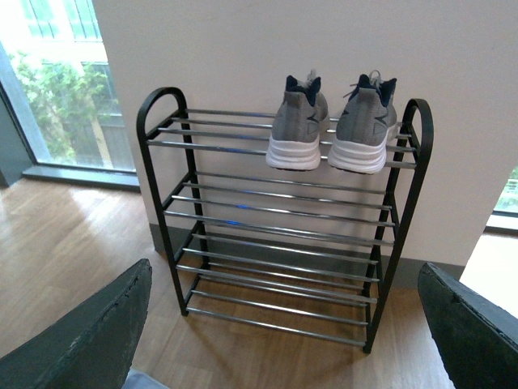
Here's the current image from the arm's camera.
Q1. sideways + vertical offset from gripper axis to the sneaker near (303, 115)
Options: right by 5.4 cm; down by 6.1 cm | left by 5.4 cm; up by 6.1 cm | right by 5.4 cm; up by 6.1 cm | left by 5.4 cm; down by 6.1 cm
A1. right by 5.4 cm; down by 6.1 cm

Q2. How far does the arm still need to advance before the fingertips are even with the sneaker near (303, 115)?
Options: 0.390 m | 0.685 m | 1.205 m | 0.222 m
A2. 0.390 m

